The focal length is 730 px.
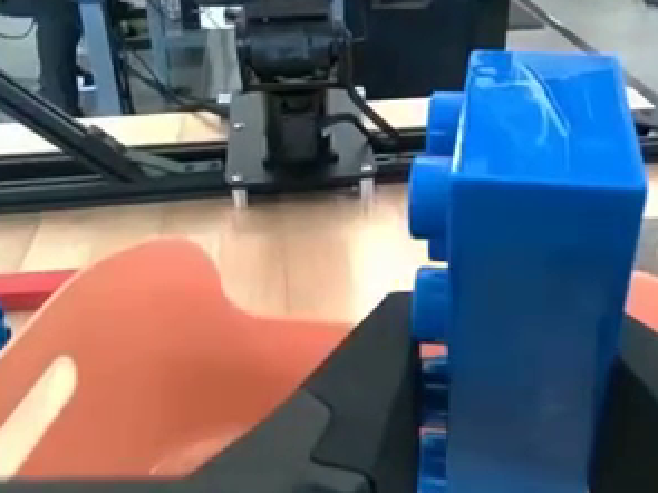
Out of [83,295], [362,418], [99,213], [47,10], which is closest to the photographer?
[362,418]

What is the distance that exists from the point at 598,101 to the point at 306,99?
0.521 meters

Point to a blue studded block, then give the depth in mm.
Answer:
(529, 297), 78 mm

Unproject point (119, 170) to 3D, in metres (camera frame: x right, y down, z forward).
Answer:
(-0.166, -0.062, 0.608)

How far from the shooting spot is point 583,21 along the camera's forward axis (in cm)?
370.1

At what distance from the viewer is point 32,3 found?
1.781 m

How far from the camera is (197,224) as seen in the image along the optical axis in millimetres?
584

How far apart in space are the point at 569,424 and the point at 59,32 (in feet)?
6.348

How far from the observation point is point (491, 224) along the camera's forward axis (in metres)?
0.075

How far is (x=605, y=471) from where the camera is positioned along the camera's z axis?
84mm

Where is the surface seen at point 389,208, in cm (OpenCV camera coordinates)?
(5.1, -3.1, 58.9)

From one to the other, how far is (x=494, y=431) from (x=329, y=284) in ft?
1.392

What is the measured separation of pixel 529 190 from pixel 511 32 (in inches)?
145.02

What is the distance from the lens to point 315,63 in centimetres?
55.3

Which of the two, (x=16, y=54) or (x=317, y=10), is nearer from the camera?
(x=317, y=10)

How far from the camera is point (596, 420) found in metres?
0.084

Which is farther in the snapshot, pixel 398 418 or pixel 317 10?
pixel 317 10

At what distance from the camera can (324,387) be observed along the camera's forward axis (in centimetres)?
7.7
